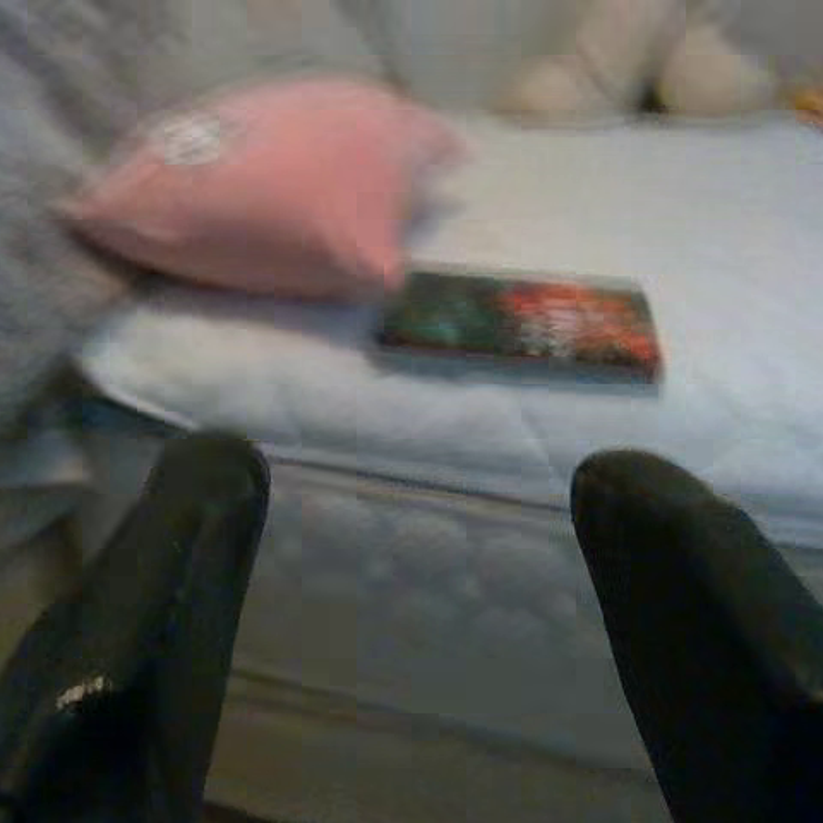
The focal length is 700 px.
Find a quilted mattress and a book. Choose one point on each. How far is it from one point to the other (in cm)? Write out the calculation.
Quilted mattress: pixel (422, 583), depth ≈ 54.7 cm
Book: pixel (583, 326), depth ≈ 53.7 cm
Gap across the image ≈ 23.6 cm
Depth gap = 54.7 - 53.7 = 1.0 cm
Total distance = √(gap across the image² + depth gap²) = √(23.6² + 1.0²) = 23.6 cm
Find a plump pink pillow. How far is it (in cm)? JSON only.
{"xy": [278, 187], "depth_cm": 52.4}
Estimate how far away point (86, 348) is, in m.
0.551
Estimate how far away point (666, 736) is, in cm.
7.9
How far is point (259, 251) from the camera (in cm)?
53.2
